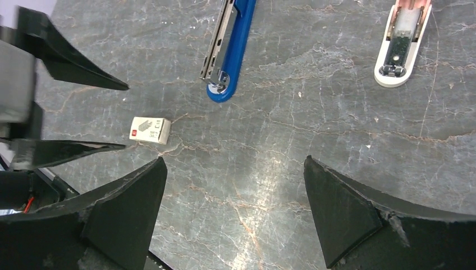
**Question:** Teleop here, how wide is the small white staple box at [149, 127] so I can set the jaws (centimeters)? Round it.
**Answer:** 3 centimeters.

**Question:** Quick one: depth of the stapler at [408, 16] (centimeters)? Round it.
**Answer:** 19 centimeters.

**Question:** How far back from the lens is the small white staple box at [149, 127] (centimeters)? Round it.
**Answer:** 31 centimeters.

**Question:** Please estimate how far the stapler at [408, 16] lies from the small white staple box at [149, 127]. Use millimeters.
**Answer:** 288 millimeters.

